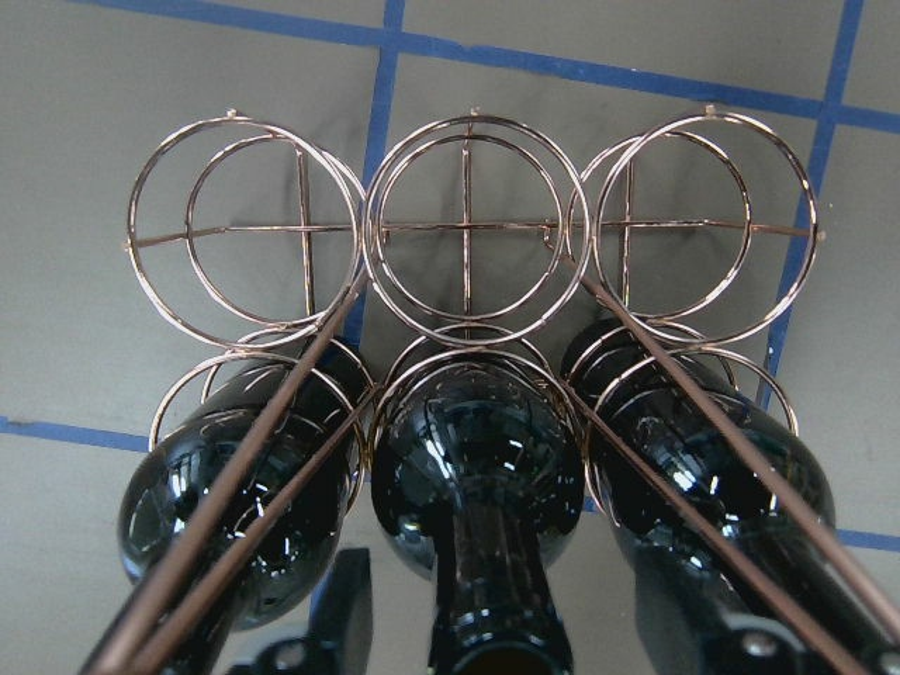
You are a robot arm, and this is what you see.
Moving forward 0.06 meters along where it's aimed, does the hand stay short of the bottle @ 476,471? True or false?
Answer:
False
